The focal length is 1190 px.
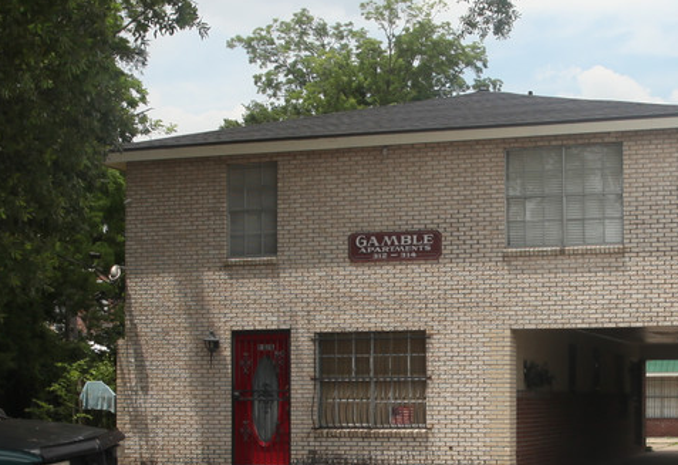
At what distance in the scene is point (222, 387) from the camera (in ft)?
63.6

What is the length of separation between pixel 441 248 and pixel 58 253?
6.31m

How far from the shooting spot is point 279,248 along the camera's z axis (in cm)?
1924

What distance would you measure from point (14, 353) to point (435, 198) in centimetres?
722

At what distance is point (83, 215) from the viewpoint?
74.1ft

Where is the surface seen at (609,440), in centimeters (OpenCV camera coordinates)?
(587, 452, 2526)

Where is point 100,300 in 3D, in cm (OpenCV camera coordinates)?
(-581, 170, 2996)

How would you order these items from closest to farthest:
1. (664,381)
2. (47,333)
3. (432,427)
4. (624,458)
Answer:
(432,427) → (47,333) → (624,458) → (664,381)

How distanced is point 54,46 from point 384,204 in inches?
256

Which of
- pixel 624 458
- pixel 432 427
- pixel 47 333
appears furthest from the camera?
pixel 624 458

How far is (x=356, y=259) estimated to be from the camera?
18.7m

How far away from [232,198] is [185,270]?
55.8 inches

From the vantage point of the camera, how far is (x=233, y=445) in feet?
63.0

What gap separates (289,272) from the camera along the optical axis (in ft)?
62.7

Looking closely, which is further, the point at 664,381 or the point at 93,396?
the point at 664,381

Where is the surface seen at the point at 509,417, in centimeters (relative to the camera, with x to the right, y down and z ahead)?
(256, 278, 1762)

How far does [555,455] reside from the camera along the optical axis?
2045 centimetres

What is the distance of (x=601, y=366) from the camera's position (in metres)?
24.5

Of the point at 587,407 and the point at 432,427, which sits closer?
the point at 432,427

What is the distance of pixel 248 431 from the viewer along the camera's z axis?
63.0ft

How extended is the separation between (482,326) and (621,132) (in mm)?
3565

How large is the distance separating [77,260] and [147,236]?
4.41 metres

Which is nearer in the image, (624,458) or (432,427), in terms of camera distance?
(432,427)
